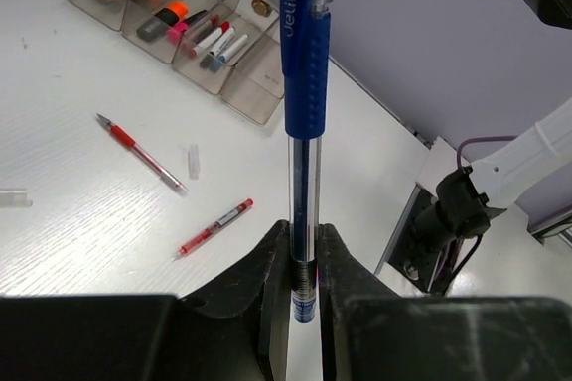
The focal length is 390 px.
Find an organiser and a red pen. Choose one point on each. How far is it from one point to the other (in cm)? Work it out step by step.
Organiser: at (248, 81), depth ~ 60.0 cm
Red pen: at (126, 141), depth ~ 43.7 cm
Gap in the image plane ~ 15.5 cm
Depth gap = 60.0 - 43.7 = 16.3 cm
Total distance = sqrt(gap in the image plane**2 + depth gap**2) = sqrt(15.5**2 + 16.3**2) = 22.5 cm
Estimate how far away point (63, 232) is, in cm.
35.7
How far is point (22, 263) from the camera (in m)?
0.33
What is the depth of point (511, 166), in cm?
47.3
